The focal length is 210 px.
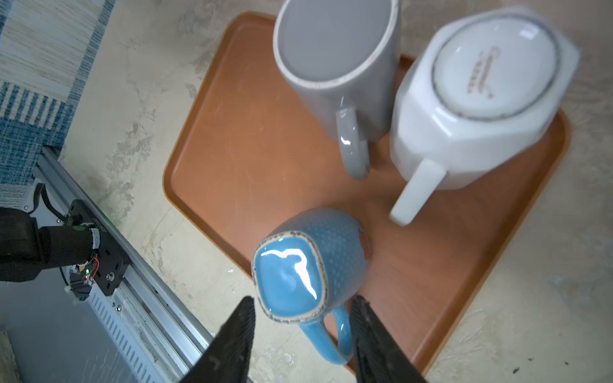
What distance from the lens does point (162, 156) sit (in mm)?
347

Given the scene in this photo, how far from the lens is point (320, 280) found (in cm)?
12.3

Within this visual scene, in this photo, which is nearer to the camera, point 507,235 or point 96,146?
point 507,235

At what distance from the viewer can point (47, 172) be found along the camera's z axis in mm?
483

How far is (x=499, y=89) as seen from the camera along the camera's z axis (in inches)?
3.73

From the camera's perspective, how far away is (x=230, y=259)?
25.9 cm

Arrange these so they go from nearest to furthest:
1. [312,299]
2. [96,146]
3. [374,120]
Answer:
[312,299], [374,120], [96,146]

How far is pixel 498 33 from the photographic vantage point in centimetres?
9.6

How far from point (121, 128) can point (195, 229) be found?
0.257 metres

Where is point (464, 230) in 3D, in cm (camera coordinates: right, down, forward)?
(13.9, 3.4, 18.6)

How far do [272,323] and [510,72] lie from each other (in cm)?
27.7

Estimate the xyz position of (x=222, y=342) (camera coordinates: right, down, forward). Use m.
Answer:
(-0.024, 0.043, 0.064)

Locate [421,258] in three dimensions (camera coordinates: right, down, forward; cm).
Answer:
(10.8, 5.9, 19.6)

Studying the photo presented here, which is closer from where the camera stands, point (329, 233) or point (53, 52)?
point (329, 233)

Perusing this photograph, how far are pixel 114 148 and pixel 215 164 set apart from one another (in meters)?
0.254

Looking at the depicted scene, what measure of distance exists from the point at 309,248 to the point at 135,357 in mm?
379

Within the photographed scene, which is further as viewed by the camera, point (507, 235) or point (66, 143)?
point (66, 143)

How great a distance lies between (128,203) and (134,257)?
0.086 metres

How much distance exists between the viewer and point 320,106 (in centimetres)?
14.6

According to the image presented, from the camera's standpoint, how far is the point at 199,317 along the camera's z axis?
28.9cm

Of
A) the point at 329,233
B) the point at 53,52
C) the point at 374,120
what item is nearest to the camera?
the point at 329,233

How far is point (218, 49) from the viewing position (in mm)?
302

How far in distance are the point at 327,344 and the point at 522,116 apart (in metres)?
0.163
